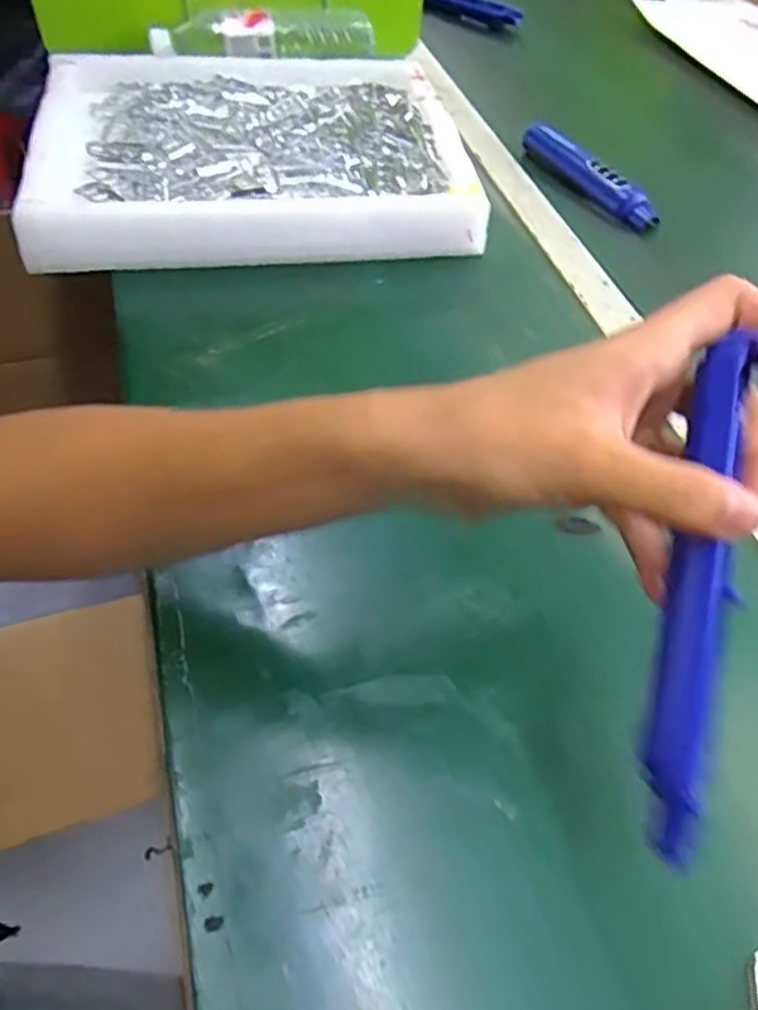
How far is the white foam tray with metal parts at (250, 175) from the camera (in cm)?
63.3
